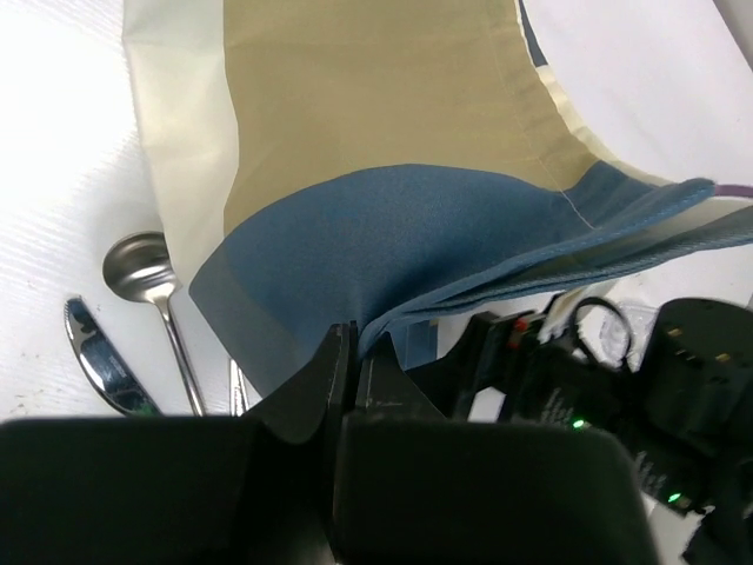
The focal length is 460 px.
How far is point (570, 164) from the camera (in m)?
0.264
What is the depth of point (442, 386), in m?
0.304
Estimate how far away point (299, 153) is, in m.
0.280
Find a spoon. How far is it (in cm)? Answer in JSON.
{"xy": [137, 270], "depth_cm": 26.8}
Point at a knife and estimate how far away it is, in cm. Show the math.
Pixel: (108, 373)
Edge pixels: (87, 376), (119, 354)
Span in the image = √((119 - 87)² + (376 - 354)²) = 39 px
Physical span ≈ 2.3 cm
Depth = focal length · physical span / span in the image = 460 · 2.3 / 39 = 27.1 cm
